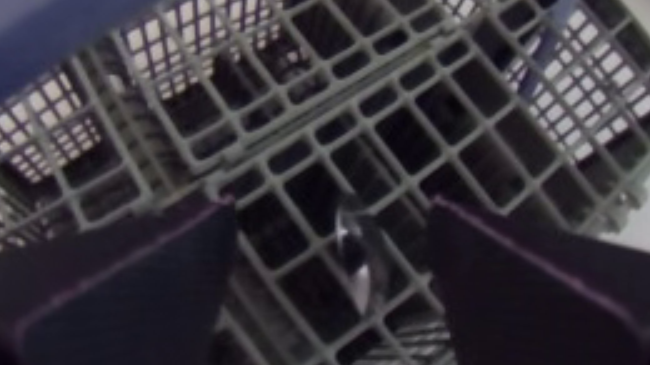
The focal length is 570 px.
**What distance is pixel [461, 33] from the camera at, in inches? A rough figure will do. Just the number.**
6

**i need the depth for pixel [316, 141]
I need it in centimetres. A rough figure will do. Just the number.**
14

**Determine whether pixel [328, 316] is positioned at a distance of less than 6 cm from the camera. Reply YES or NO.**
NO

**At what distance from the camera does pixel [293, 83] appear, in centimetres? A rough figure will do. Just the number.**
15

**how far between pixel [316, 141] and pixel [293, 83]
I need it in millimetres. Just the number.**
17

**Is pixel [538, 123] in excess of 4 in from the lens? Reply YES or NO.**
YES

